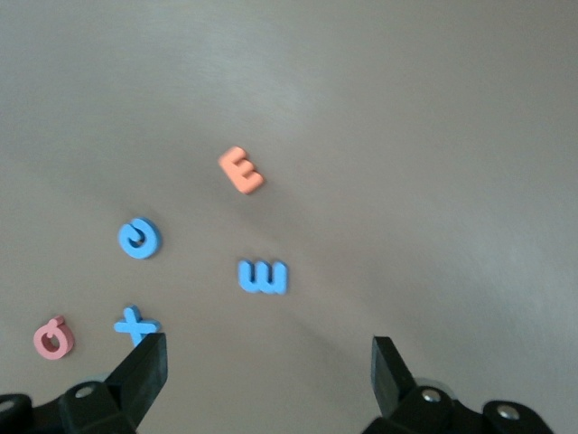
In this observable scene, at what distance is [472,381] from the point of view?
0.887ft

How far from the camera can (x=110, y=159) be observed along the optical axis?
28.3 centimetres

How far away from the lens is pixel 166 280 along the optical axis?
0.292 m

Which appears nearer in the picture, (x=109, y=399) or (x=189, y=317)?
(x=109, y=399)

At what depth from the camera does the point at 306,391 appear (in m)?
0.289

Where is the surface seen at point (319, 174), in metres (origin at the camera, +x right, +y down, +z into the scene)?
(0.021, -0.035, 0.264)

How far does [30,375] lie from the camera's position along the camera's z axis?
1.055ft

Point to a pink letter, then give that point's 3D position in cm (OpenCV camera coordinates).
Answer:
(52, 337), at (-21.5, 10.5, 31.1)

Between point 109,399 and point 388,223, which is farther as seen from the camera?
point 388,223

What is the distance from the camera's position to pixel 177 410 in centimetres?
30.7

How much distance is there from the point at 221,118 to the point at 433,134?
0.157 metres

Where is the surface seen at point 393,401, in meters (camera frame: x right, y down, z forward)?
(0.034, 0.061, 0.116)

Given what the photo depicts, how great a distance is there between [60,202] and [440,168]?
307mm

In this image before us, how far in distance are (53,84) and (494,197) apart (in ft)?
1.156

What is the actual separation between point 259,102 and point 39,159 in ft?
0.636

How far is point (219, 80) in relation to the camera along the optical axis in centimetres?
26.4

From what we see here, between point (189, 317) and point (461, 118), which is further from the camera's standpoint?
point (189, 317)

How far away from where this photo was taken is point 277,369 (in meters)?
0.290
